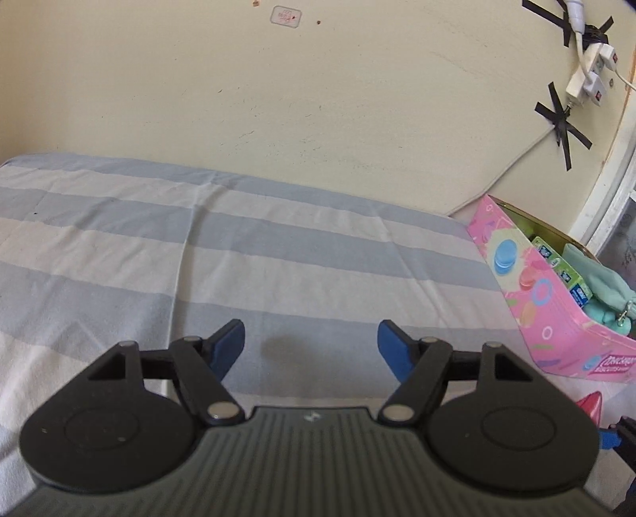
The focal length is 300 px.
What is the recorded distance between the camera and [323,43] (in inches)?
11.30

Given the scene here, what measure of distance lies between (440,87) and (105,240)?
42.8 centimetres

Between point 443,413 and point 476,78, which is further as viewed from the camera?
point 476,78

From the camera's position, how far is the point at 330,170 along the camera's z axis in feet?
1.305

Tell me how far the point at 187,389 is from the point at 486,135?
0.489 meters

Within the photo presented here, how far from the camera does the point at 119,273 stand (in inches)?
7.23

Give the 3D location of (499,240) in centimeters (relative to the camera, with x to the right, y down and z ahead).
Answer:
(25.2, -2.1, 33.9)

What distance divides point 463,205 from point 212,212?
39.9 cm

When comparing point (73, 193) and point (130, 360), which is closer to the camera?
point (130, 360)

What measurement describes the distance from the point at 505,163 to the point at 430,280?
1.016 ft

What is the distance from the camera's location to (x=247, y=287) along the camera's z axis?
0.692 feet

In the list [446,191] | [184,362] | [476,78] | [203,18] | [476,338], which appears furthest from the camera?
[446,191]

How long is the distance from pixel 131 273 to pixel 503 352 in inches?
8.79

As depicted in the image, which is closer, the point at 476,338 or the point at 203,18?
the point at 476,338

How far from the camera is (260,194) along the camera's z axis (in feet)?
1.101

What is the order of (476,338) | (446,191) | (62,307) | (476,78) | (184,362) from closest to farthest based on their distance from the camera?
(184,362), (62,307), (476,338), (476,78), (446,191)

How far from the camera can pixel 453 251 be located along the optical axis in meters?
0.350

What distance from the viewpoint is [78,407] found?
48 millimetres

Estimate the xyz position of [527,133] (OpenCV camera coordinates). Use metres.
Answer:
(0.370, -0.210, 0.374)

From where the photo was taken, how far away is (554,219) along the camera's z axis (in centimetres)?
50.3

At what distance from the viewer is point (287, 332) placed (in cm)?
18.9

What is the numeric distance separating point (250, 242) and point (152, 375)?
0.581 ft

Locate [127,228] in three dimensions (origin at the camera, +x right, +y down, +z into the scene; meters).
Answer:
(-0.160, -0.025, 0.225)
